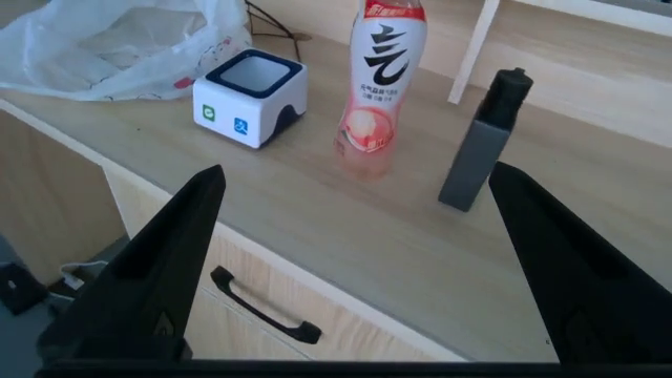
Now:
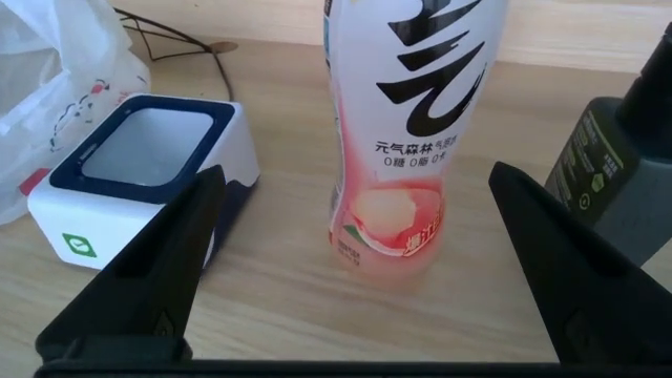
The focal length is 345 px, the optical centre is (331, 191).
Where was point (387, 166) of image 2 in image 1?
[364, 97]
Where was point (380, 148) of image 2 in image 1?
[362, 87]
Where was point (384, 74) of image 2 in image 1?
[367, 53]
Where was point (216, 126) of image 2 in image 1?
[291, 73]
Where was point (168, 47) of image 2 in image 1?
[264, 28]
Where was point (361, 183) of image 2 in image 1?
[352, 105]
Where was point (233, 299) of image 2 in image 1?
[276, 161]
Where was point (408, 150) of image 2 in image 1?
[373, 91]
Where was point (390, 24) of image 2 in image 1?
[371, 34]
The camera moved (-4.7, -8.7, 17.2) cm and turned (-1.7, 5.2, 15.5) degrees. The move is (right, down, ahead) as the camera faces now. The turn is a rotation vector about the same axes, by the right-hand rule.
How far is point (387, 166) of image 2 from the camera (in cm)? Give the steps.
In image 1: (364, 97)
Lens distortion: small
Without the rotation = (364, 97) rotated by (1.7, -5.2, -15.5) degrees = (305, 85)
Shift in x = 305 - 387 = -82 px
Pixels from centre = 305 - 331 = -26 px
Depth = (focal length * move right - pixels from centre * move ahead) / shift = (345 * (-4.7) - (-26) * 17.2) / (-82) = (-1621.5 - (-447.2)) / (-82) = -1174.3 / (-82) = 14.3 cm
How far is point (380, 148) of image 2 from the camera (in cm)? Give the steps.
In image 1: (362, 87)
Lens distortion: small
Without the rotation = (362, 87) rotated by (1.7, -5.2, -15.5) degrees = (301, 76)
Shift in x = 301 - 380 = -79 px
Pixels from centre = 301 - 331 = -30 px
Depth = (focal length * move right - pixels from centre * move ahead) / shift = (345 * (-4.7) - (-30) * 17.2) / (-79) = (-1621.5 - (-516)) / (-79) = -1105.5 / (-79) = 14.0 cm
